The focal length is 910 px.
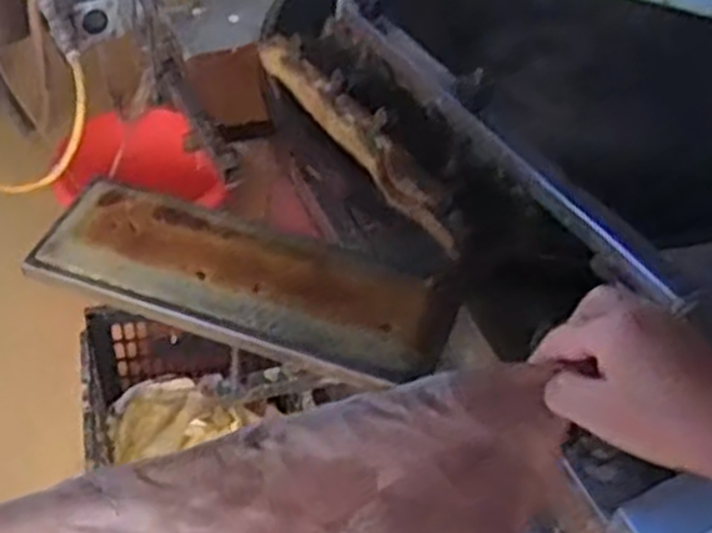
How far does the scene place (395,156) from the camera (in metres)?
0.983

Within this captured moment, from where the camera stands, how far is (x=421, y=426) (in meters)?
0.473

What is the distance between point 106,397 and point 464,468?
1.133 m

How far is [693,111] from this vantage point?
4.325 ft

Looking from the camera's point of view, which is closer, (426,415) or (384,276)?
(426,415)

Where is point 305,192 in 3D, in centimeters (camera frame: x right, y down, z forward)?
(-8.2, -10.9, 139.3)

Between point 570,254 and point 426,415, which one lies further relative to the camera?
point 570,254

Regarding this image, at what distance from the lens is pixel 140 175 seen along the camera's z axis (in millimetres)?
1657

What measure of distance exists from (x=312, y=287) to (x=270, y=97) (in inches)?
13.92

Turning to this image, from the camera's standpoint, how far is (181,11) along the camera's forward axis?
1.358m

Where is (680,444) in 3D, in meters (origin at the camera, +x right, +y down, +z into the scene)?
(0.144, 0.082, 0.433)

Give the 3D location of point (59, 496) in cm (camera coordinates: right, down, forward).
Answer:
(-13.8, 10.6, 40.0)

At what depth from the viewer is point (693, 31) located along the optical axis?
4.230 feet

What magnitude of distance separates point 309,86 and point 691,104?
0.560 meters

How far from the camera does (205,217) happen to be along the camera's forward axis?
0.978 metres

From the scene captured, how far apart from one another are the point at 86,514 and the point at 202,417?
1.067 metres

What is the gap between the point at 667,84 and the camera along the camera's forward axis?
4.363 ft

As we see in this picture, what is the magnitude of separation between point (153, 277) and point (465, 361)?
0.355m

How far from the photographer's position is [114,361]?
153.0cm

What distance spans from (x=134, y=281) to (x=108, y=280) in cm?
2.6
